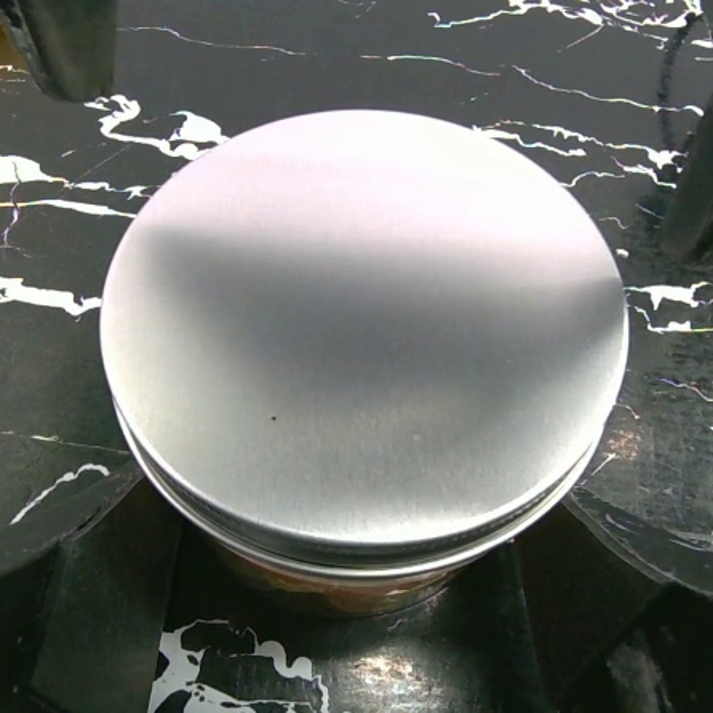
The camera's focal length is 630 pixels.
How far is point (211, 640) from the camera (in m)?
0.136
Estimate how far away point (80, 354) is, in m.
0.169
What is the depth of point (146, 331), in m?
0.093
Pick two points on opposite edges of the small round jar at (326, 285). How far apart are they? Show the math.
Real size ≈ 8.3 cm
Edges: (228, 141), (501, 542)
Apparent size = √((501 - 228)² + (542 - 141)²) = 485 px
